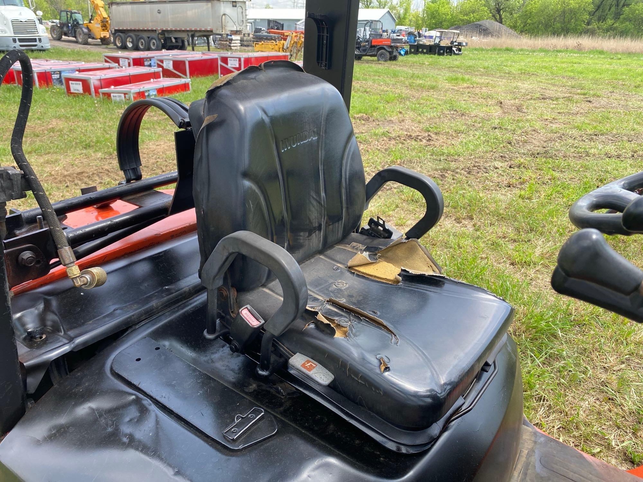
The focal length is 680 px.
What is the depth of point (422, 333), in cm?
117.7
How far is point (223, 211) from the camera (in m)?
1.19
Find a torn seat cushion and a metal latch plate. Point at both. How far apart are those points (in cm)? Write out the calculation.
Torn seat cushion: pixel (391, 331), depth ≈ 116.6 cm
Metal latch plate: pixel (191, 394), depth ≈ 114.7 cm
Offset in the image plane ≈ 35.2 cm
Depth offset = 116.6 - 114.7 = 1.9 cm
Total distance = √(offset in the image plane² + depth offset²) = √(35.2² + 1.9²) = 35.3 cm
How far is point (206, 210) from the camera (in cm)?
119.6
